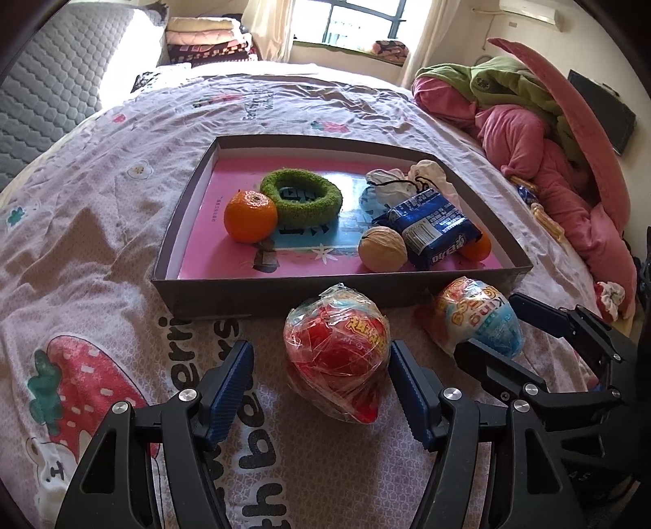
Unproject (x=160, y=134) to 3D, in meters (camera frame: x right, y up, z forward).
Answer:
(-0.249, 0.223, 0.281)

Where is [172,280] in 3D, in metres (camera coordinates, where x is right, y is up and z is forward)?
(-0.077, -0.001, 0.114)

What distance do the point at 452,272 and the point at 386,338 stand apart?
0.077 m

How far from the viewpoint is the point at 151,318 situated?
0.435ft

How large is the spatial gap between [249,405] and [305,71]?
1.362 meters

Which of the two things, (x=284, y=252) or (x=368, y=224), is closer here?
(x=284, y=252)

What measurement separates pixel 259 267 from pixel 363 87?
0.864m

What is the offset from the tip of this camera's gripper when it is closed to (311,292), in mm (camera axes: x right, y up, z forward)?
(-5, 27, 4)

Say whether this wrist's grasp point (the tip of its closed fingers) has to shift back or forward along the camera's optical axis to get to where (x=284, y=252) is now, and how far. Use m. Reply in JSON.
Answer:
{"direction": "forward", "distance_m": 0.049}

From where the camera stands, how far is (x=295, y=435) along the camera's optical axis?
10.8cm

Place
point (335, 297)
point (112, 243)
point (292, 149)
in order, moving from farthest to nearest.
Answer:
point (292, 149), point (112, 243), point (335, 297)

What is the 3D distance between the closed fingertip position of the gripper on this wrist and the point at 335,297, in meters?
0.035

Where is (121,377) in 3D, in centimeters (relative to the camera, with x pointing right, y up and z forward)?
(-10.8, -5.3, 9.6)

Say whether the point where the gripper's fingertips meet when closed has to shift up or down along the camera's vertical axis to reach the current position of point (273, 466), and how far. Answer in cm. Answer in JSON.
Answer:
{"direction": "down", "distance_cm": 5.6}

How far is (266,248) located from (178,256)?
0.064 m

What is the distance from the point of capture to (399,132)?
0.442m

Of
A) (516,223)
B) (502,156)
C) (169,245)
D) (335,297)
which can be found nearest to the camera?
(335,297)

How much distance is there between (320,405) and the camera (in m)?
0.096

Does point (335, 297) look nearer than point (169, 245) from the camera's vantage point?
Yes

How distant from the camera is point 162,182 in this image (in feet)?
0.705

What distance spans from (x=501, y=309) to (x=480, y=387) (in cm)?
6.6

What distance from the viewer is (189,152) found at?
0.261 metres

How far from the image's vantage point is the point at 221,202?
0.208m

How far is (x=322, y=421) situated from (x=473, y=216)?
268 millimetres

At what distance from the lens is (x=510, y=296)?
0.152m

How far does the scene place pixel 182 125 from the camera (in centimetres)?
30.9

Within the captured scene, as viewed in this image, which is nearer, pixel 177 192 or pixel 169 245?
pixel 169 245
